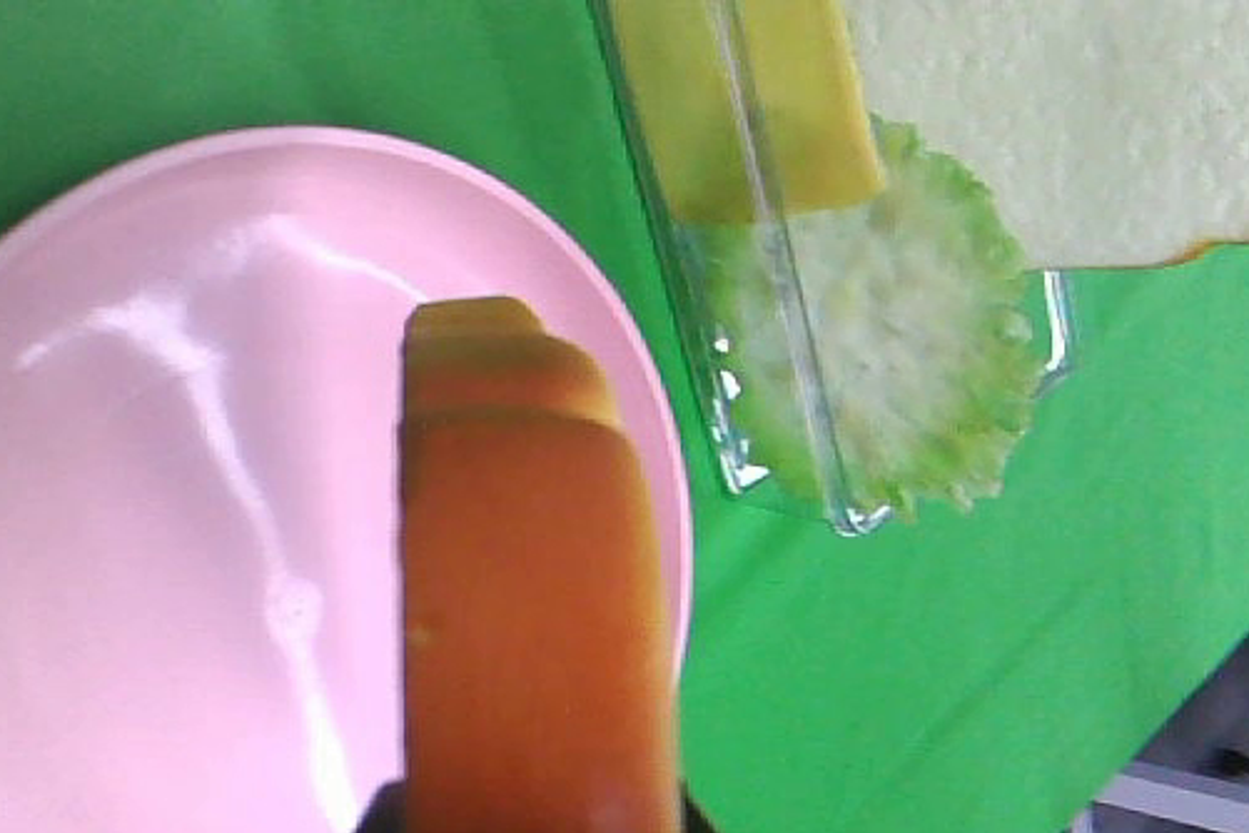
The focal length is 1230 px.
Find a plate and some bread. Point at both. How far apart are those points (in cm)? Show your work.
Plate: at (95, 647), depth ~ 25.4 cm
Bread: at (539, 724), depth ~ 8.0 cm
Gap in the image plane ~ 8.9 cm
Depth gap = 25.4 - 8.0 = 17.4 cm
Total distance = sqrt(gap in the image plane**2 + depth gap**2) = sqrt(8.9**2 + 17.4**2) = 19.5 cm
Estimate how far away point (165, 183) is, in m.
0.235
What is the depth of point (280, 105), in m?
0.279
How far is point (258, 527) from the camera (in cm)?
27.4
